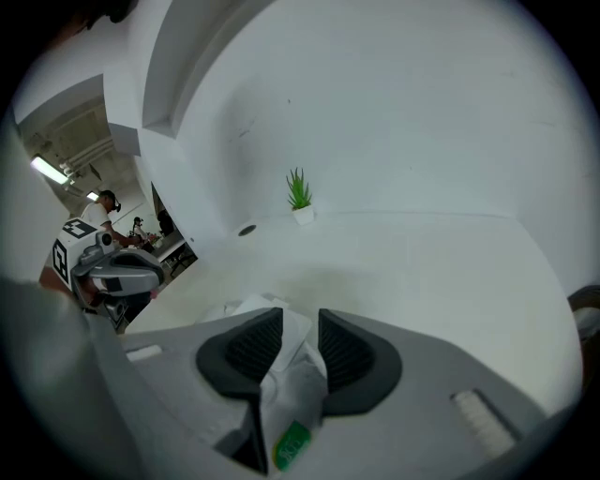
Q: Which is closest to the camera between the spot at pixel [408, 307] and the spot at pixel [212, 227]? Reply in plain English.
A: The nearer to the camera, of the spot at pixel [408, 307] and the spot at pixel [212, 227], is the spot at pixel [408, 307].
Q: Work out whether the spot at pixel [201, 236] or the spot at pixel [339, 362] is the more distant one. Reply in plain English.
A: As for the spot at pixel [201, 236] and the spot at pixel [339, 362], the farther away is the spot at pixel [201, 236].
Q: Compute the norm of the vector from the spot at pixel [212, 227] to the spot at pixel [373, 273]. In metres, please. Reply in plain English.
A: The real-world distance between the spot at pixel [212, 227] and the spot at pixel [373, 273] is approximately 0.937 m.
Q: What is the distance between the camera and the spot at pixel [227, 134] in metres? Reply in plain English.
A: The range from the camera to the spot at pixel [227, 134] is 0.372 m.
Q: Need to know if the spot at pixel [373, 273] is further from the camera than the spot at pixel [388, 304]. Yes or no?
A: yes
